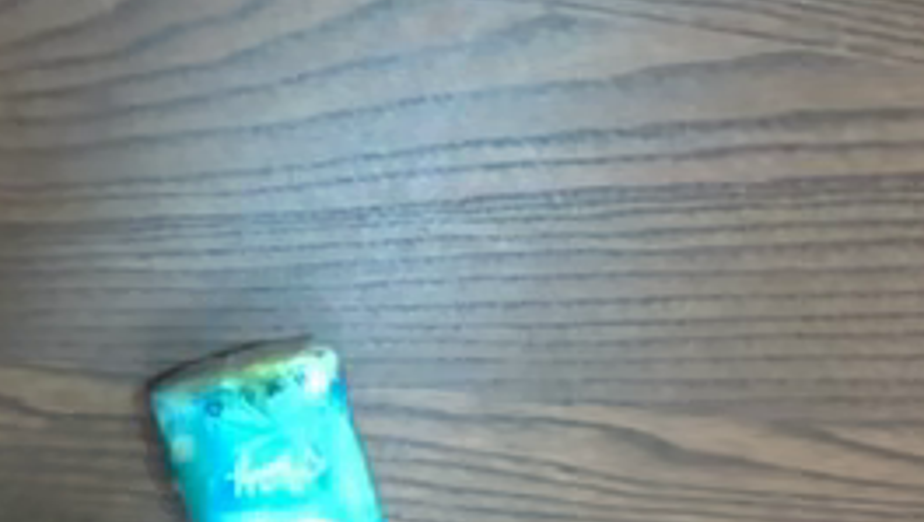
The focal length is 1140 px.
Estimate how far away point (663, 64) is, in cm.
35.2
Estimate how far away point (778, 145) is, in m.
0.36
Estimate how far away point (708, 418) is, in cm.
36.6
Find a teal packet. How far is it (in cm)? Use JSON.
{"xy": [250, 411], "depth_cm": 31.0}
